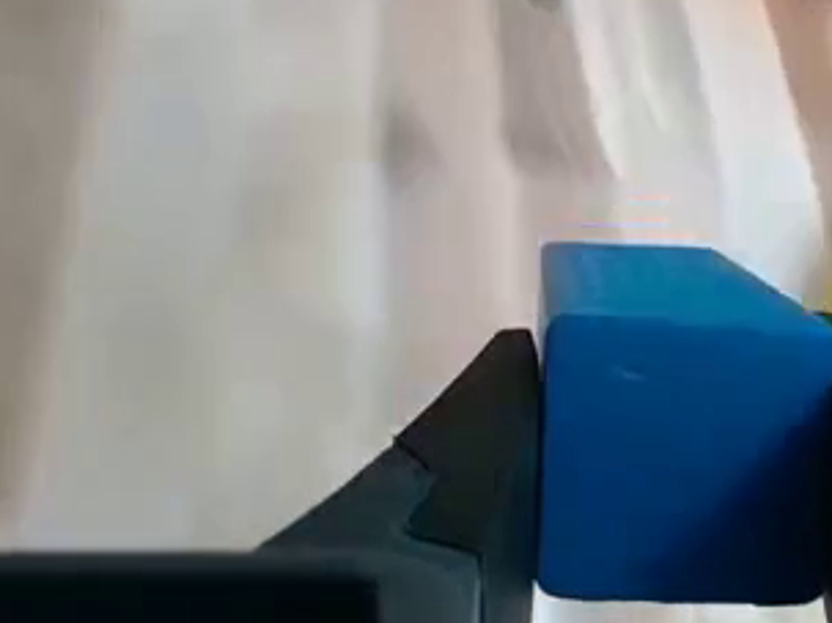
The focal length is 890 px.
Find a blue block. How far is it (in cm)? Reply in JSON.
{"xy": [693, 366], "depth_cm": 8.4}
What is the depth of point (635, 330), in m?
0.084
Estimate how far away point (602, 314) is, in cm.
8.4
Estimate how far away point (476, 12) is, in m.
0.339
